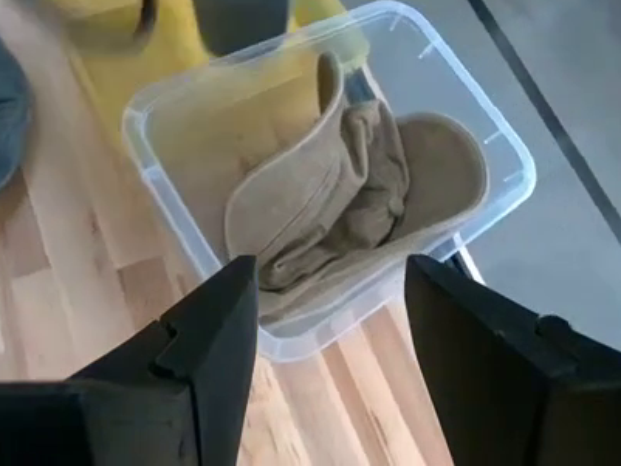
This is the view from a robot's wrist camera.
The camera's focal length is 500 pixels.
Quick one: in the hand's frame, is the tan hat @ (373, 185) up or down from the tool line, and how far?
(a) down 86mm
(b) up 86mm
a
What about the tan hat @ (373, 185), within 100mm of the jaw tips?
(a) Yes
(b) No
b
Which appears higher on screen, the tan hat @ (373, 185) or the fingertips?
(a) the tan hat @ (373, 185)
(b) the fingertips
a
